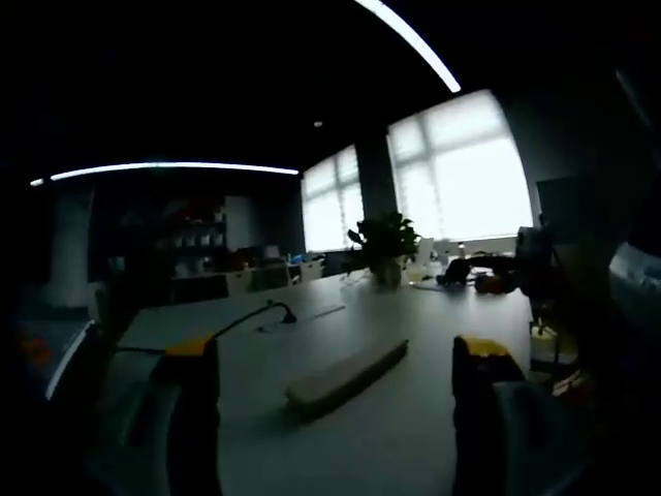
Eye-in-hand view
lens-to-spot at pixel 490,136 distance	1.8 m
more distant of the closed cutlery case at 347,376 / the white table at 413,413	the closed cutlery case
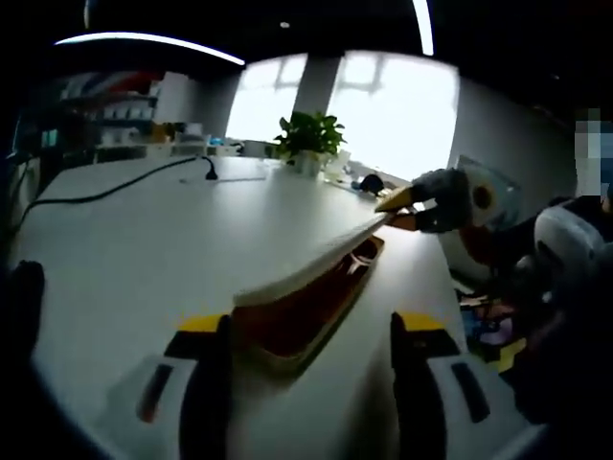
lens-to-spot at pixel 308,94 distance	2.6 m
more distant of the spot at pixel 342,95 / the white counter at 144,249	the spot at pixel 342,95
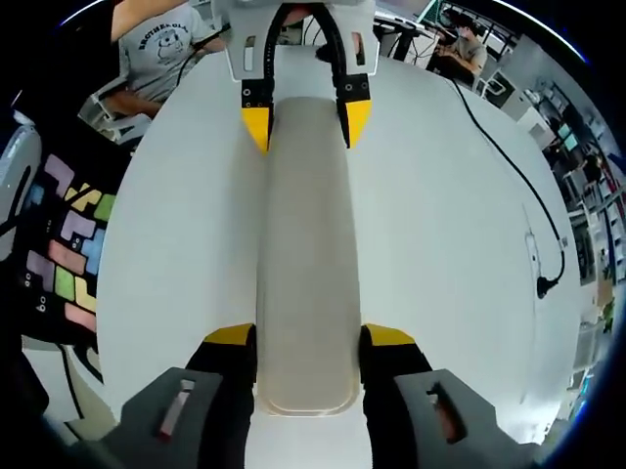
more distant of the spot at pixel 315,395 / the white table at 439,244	the white table at 439,244
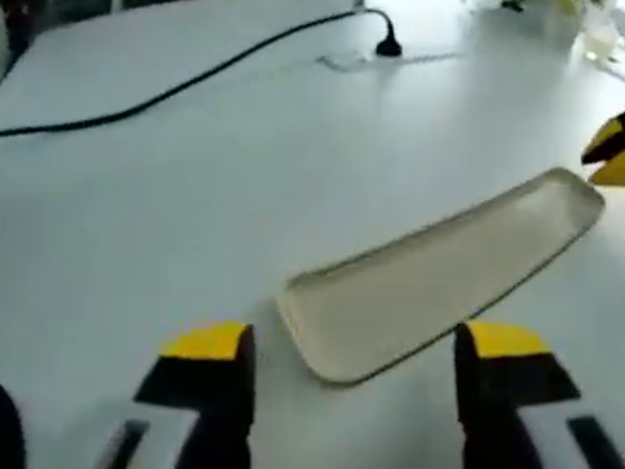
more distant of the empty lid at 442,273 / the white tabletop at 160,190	the white tabletop
